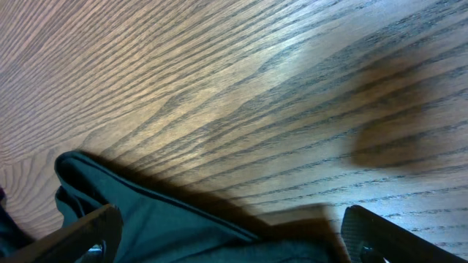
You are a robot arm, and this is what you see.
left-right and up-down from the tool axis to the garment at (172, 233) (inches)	left: 2 and down: 3
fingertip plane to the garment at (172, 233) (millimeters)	61
